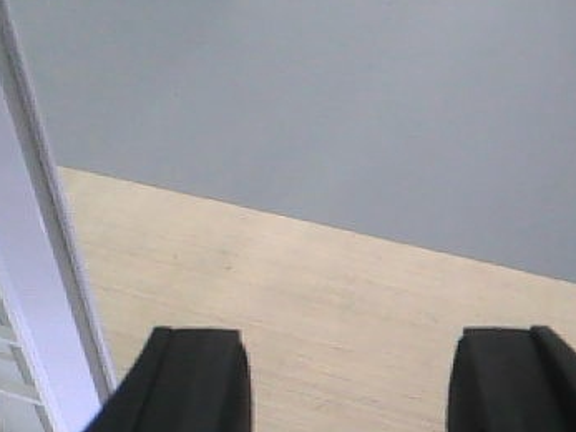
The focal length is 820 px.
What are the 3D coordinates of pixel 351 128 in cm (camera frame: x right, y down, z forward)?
(13.1, -18.0, 168.4)

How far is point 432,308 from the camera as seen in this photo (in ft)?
4.282

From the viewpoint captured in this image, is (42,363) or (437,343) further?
(437,343)

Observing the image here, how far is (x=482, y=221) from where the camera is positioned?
147.5 centimetres

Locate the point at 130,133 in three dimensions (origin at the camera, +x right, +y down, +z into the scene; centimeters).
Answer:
(-31.8, -16.8, 169.9)

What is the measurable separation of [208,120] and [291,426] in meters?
0.758

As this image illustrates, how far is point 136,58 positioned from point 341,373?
99.0 cm

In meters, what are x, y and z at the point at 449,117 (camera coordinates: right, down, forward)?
(0.340, -0.208, 1.703)

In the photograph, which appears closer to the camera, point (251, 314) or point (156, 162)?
point (251, 314)

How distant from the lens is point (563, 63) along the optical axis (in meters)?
1.831

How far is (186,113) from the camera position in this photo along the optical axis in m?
1.737

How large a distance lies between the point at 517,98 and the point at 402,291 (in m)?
0.635

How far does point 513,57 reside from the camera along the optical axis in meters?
1.852

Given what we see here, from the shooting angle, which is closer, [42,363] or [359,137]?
[42,363]

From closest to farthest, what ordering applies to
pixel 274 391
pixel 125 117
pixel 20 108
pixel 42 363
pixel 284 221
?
pixel 20 108
pixel 42 363
pixel 274 391
pixel 284 221
pixel 125 117

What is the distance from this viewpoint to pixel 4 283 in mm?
808

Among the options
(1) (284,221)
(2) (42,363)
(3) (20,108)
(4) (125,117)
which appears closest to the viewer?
(3) (20,108)

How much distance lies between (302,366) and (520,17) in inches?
45.98

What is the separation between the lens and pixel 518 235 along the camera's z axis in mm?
1449

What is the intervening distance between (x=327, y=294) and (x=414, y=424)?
0.264 m

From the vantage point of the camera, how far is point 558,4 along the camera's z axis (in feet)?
6.597

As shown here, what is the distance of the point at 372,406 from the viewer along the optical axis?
1.182 metres

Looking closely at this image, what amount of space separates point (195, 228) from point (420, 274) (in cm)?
40.4
